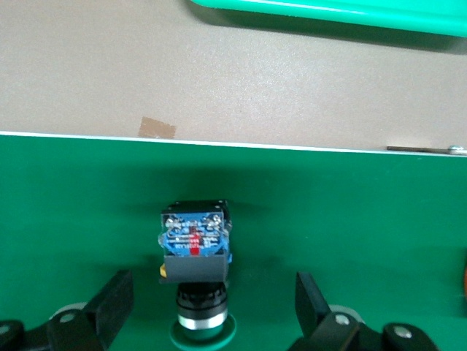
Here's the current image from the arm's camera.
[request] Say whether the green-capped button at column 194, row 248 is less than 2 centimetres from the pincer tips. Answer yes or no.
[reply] No.
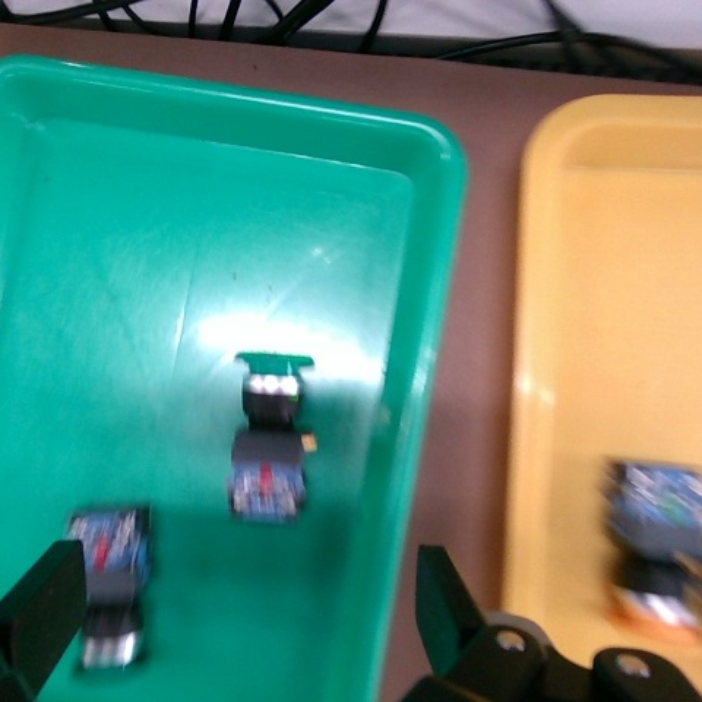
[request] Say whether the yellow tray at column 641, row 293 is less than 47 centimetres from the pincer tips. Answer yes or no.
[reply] Yes.
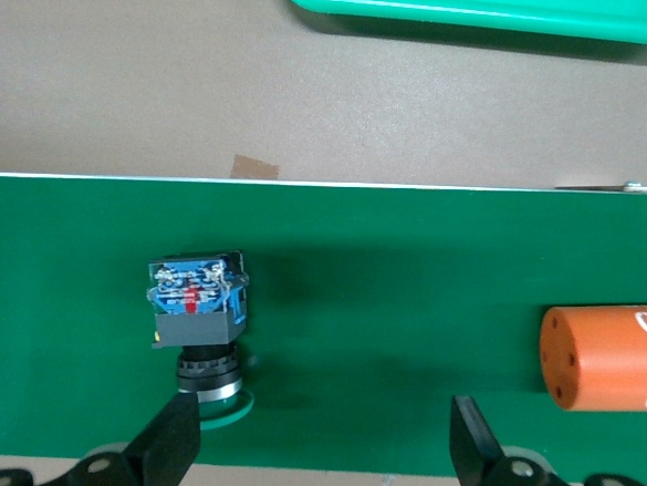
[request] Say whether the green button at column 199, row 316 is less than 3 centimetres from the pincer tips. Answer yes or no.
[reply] No.
